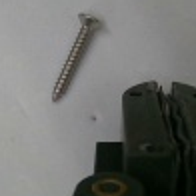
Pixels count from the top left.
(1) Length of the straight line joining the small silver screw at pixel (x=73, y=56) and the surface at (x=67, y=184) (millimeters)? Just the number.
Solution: 34
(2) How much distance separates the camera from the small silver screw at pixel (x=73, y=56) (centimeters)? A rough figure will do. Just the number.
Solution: 12
